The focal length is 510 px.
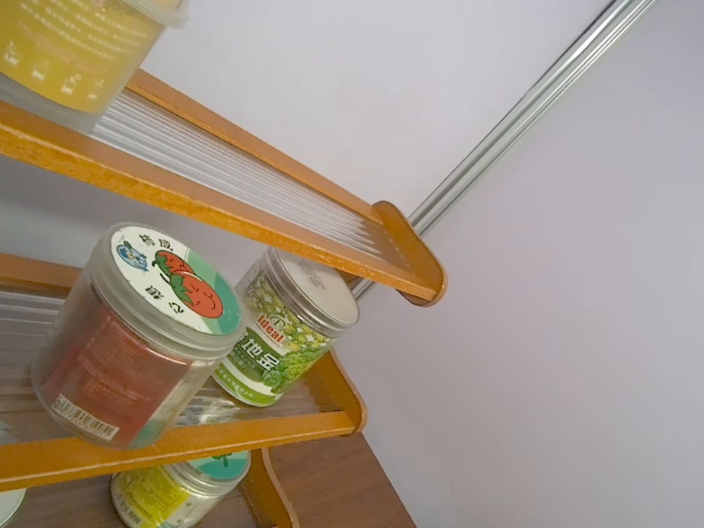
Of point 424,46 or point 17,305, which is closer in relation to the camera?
point 17,305

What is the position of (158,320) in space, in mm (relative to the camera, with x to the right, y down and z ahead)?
(-91, 26, 237)

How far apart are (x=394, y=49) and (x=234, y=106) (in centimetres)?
20.2

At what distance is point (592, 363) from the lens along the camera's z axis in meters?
0.695

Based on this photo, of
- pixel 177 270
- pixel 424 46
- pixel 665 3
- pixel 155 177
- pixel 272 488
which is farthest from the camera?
pixel 665 3

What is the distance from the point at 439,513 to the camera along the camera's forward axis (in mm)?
759

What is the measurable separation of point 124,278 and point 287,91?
1.321ft

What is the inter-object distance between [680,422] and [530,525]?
23.0 cm

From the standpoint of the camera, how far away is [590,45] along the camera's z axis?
0.769 metres

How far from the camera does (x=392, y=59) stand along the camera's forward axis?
0.647 m

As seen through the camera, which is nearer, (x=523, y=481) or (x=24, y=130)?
(x=24, y=130)

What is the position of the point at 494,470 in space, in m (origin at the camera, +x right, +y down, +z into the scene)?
(0.208, 0.288, 0.730)

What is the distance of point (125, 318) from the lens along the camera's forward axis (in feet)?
0.773

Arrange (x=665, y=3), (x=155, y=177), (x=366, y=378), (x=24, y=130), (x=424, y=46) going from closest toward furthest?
(x=24, y=130), (x=155, y=177), (x=424, y=46), (x=665, y=3), (x=366, y=378)

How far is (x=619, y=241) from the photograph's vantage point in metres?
0.710

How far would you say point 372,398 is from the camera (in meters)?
0.862

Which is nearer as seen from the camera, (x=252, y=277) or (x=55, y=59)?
(x=55, y=59)

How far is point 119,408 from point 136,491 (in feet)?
0.552

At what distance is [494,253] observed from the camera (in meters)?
0.801

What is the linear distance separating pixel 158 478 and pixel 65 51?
0.300 m

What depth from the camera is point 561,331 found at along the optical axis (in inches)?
28.54

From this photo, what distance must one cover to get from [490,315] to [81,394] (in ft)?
2.093

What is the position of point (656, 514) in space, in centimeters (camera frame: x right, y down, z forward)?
(38.0, 29.5, 61.7)
